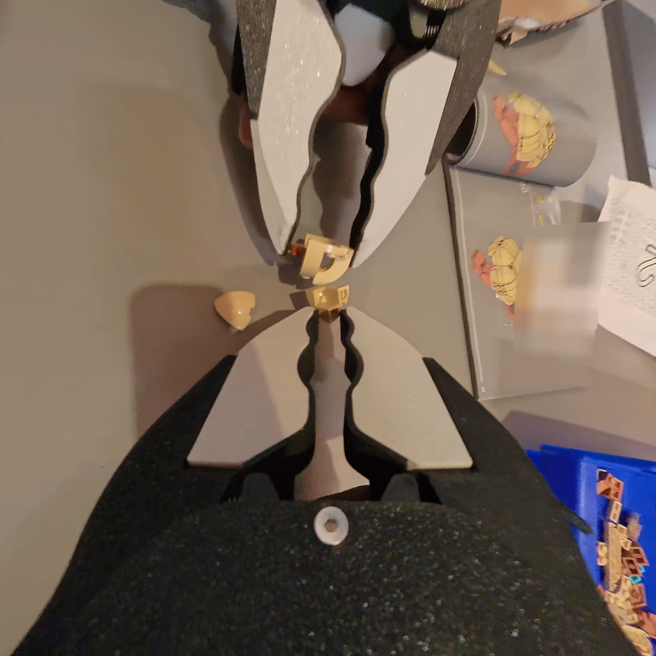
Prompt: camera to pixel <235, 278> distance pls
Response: 0.17 m.

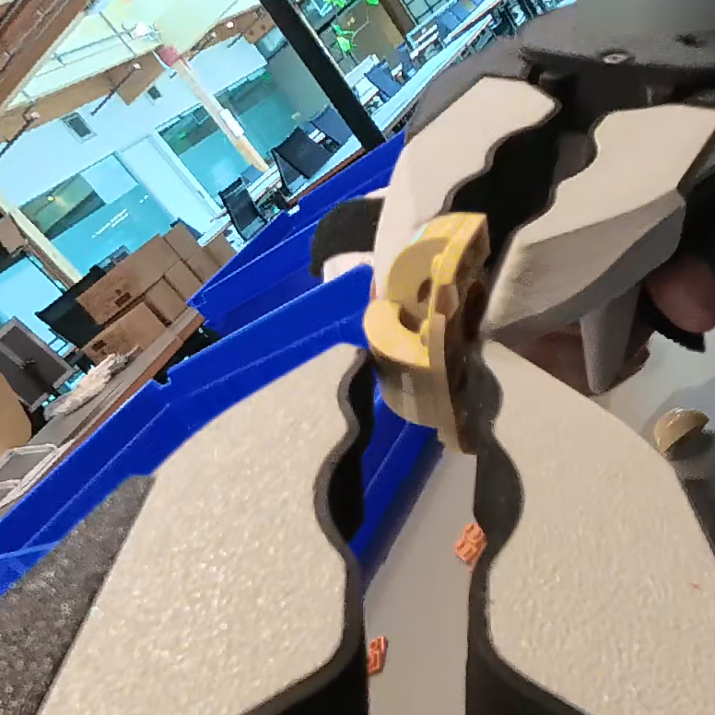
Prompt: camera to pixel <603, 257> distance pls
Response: 0.15 m.

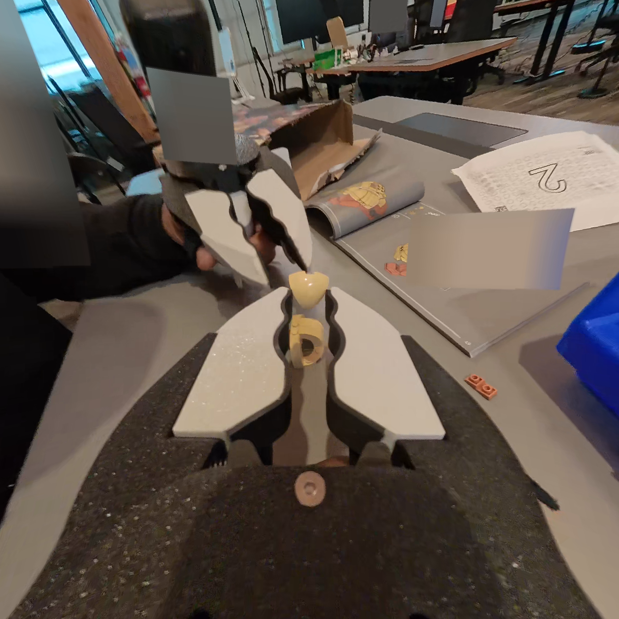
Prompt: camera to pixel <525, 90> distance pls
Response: 3.23 m.

